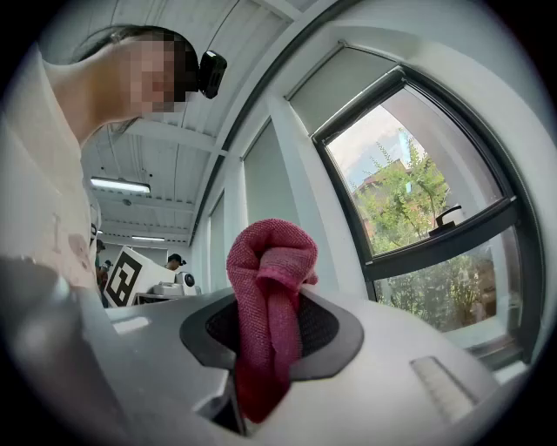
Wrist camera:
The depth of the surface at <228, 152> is 5.3 ft.
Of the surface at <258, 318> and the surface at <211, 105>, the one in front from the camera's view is the surface at <258, 318>.
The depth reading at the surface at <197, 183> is 7.5 ft.
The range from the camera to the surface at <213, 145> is 4.9 ft.
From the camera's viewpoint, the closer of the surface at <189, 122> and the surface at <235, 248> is the surface at <235, 248>.
